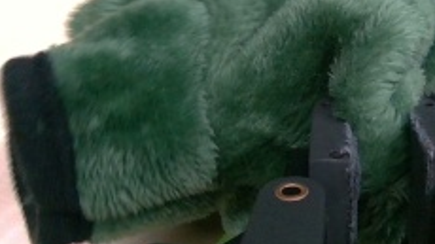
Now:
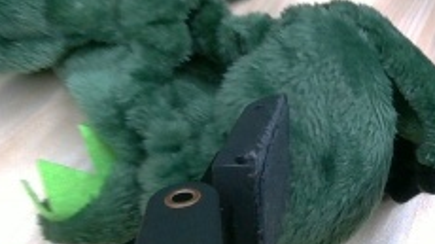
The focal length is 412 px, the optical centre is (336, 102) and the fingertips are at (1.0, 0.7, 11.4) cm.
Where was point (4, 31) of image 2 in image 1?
[171, 197]
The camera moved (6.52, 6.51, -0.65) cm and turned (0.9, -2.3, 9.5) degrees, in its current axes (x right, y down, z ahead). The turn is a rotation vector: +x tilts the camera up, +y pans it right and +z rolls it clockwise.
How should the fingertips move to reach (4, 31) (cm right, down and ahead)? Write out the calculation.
Match in image 1: (171, 197)
Lens distortion: small
Without the rotation = (171, 197) rotated by (-0.9, 2.3, -9.5) degrees = (207, 227)
Parallax in x = 207 − 4 = 203 px
Pixels from centre = 207 − 336 = -129 px
Depth = (focal length × move right − pixels from centre × move ahead) ÷ parallax = (412 × 6.52 − (-129) × (-0.65)) ÷ 203 = (2686.24 − 83.85) ÷ 203 = 2602.39 ÷ 203 = 12.8 cm
Right of the camera = (x − centre x) × depth ÷ focal length = (4 − 336) × 12.8 ÷ 412 = -10.3 cm
Down from the camera = (y − centre y) × depth ÷ focal length = (31 − 102) × 12.8 ÷ 412 = -2.2 cm
Offset = (right, down, depth) − fingertips = (-10.3, -2.2, 12.8) − (1.0, 0.7, 11.4) = (-11.3, -2.9, 1.4) cm
Would closing now pinch that exact spot? no
